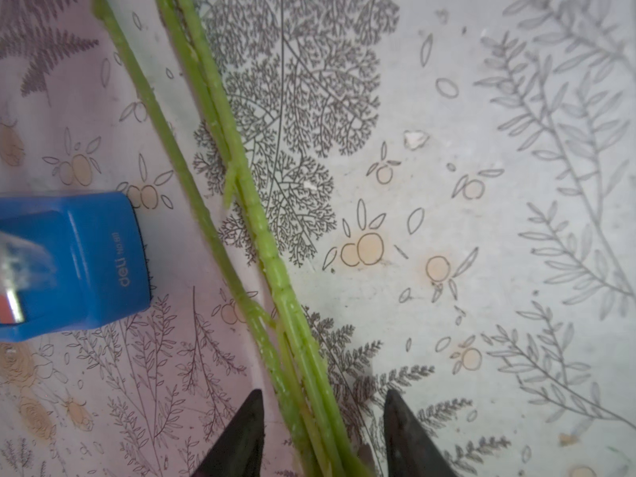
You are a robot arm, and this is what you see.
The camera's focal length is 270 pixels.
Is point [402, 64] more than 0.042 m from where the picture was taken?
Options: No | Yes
Yes
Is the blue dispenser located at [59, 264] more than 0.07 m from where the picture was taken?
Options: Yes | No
Yes
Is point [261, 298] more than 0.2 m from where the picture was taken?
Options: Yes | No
No
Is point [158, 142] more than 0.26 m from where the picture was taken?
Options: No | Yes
No
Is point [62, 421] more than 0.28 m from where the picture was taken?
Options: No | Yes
No
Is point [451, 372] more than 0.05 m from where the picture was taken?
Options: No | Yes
Yes
